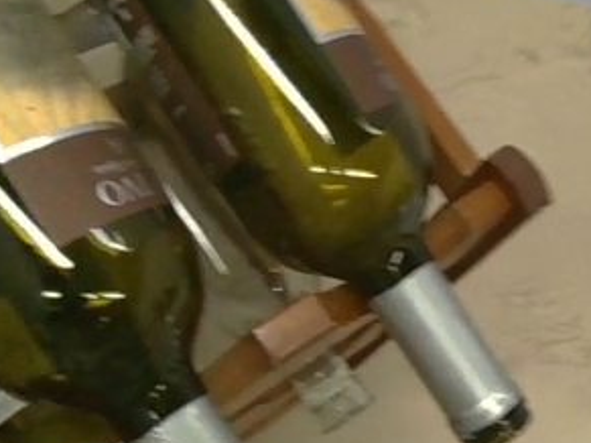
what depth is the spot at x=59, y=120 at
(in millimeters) 255 millimeters.
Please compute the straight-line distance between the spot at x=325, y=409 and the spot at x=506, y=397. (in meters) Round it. 0.12 meters.
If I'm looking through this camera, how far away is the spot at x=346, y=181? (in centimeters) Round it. 29 centimeters.
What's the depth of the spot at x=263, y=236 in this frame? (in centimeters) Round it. 31 centimeters.
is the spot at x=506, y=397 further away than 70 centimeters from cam No.
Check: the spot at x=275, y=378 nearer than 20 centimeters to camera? No.
